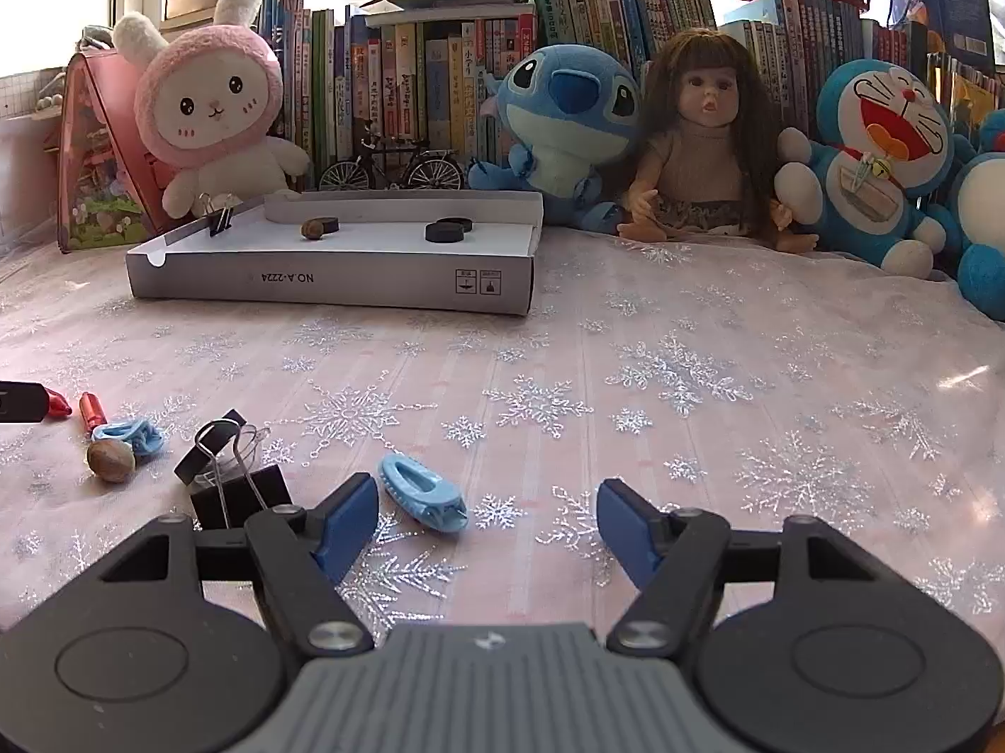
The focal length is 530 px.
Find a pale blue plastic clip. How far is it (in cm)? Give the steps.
Pixel: (422, 492)
Opposite edges: (409, 516), (436, 473)
Apparent size = √((436 − 409)² + (516 − 473)²) = 51 px
True size ≈ 1.7 cm
Distance from the camera = focal length × true size / apparent size = 530 × 1.7 / 51 = 17.7 cm
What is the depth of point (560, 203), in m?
0.49
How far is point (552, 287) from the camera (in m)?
0.36
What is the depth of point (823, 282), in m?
0.37
